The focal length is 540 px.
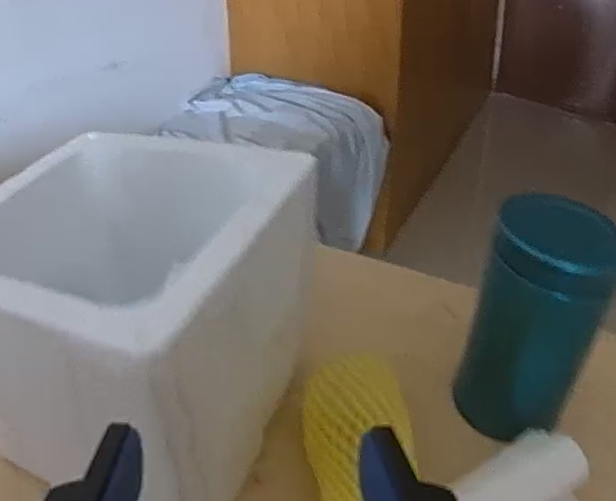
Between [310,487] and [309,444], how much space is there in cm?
2.9

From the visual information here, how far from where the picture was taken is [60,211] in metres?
0.319

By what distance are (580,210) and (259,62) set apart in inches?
60.76

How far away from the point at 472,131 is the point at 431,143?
0.988 meters

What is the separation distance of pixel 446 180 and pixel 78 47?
67.19 inches

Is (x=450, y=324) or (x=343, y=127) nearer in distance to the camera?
(x=450, y=324)

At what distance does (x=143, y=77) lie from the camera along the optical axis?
1.389 m

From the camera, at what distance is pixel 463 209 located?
217.2cm

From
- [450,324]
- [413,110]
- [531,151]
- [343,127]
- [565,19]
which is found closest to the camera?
[450,324]

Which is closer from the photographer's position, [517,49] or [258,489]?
[258,489]

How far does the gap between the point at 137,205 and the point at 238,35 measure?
4.894ft

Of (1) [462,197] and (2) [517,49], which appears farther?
(2) [517,49]

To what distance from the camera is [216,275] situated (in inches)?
8.31

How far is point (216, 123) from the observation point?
1478 millimetres

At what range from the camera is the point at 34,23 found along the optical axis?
101.5 cm

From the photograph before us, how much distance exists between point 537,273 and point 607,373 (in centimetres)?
18.3

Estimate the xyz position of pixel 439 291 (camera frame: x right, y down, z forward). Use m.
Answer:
(0.117, 0.035, 0.470)

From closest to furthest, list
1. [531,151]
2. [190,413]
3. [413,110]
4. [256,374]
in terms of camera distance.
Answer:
1. [190,413]
2. [256,374]
3. [413,110]
4. [531,151]

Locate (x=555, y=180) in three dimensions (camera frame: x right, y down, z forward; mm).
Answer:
(1231, -361, 2469)

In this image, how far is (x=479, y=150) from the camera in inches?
106.98

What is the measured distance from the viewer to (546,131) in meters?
3.075

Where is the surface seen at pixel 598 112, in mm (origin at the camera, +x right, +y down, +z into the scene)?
(2098, -1019, 3391)

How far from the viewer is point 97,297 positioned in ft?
1.209
